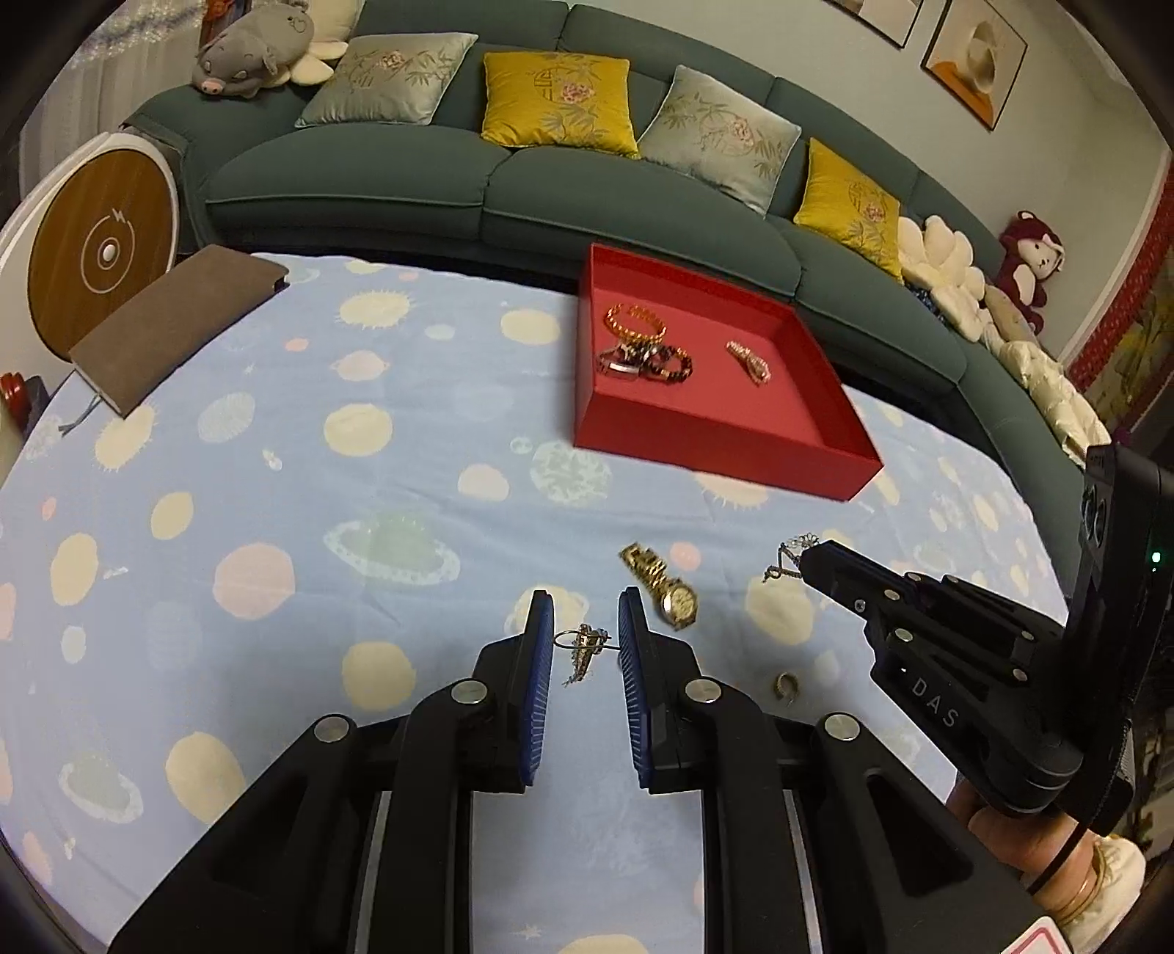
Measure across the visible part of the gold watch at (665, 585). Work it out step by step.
True size ~ 5.5 cm
Edges: (636, 543), (691, 623)
Size in the image = sqrt((691 - 636)**2 + (623 - 543)**2) = 97 px
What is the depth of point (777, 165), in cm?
98.9
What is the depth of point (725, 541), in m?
0.281
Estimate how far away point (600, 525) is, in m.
0.263
